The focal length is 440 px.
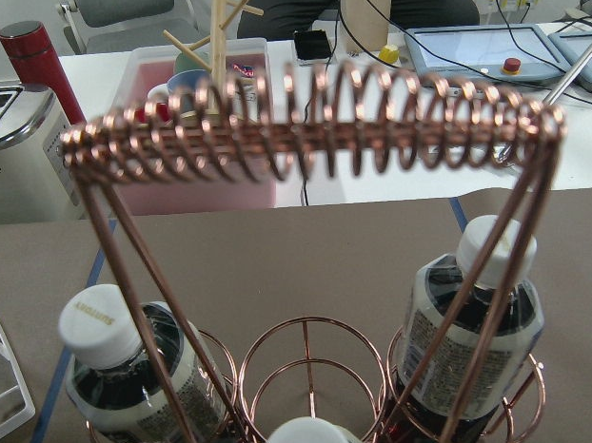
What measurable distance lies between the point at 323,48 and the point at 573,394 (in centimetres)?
86.5

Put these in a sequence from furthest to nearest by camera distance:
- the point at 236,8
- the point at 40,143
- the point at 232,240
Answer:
the point at 236,8, the point at 40,143, the point at 232,240

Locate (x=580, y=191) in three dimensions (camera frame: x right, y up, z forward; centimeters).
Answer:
(33.2, 3.5, 51.6)

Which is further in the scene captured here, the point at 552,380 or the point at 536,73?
the point at 536,73

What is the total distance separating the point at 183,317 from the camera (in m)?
0.149

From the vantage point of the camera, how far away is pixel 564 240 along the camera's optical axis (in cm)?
46.7

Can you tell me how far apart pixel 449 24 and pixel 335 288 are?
37.63 inches

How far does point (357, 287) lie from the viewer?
43.9 cm

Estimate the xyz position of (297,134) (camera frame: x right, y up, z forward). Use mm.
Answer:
(0, 15, 78)

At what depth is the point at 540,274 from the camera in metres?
0.439

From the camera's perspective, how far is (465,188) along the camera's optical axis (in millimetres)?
682

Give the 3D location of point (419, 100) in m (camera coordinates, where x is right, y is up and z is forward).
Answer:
(0.021, 0.021, 0.075)

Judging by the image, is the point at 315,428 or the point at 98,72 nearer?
the point at 315,428

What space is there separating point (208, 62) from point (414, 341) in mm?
620

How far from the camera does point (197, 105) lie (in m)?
0.078

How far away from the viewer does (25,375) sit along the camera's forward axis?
39.1 centimetres

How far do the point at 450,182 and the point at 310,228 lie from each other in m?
0.306

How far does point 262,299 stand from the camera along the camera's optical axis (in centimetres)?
43.4

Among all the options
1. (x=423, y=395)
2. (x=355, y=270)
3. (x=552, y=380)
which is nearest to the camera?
(x=423, y=395)

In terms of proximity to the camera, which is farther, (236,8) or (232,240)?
(236,8)

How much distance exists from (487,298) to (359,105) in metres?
0.145

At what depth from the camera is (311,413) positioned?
35.3 cm

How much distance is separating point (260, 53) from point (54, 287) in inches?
21.18
